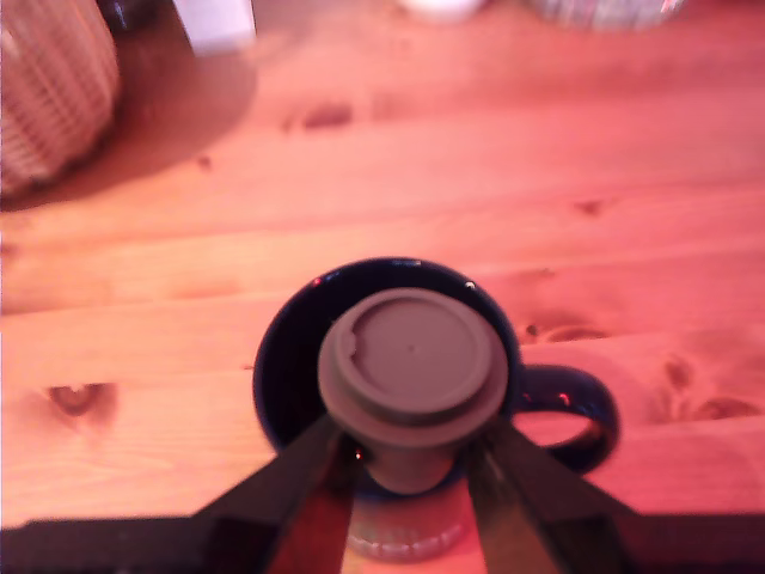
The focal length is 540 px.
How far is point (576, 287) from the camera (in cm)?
29.6
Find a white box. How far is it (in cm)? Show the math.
Location: (215, 18)
Endpoints: (183, 27), (255, 27)
Size in pixels = 255 − 183 = 72 px
True size ≈ 5.6 cm
Distance from the camera = focal length × true size / size in pixels = 540 × 5.6 / 72 = 42.0 cm
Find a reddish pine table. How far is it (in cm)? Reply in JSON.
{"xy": [478, 179], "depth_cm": 35.0}
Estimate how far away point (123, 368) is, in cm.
28.3
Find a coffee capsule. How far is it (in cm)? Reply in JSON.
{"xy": [410, 359], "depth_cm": 9.7}
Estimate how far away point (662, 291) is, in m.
0.291
